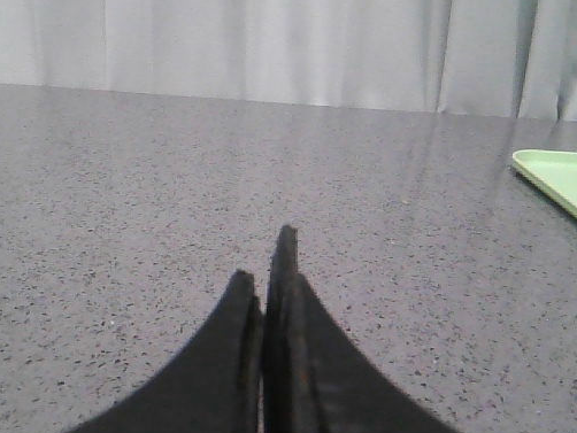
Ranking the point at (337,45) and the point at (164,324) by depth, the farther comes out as the point at (337,45).
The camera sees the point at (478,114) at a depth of 75.9 centimeters.
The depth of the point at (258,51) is 71.9 centimeters.
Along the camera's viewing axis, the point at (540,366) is 27.1 centimeters out.
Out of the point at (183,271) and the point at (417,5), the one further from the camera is the point at (417,5).
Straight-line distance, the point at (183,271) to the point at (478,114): 56.4 centimeters.
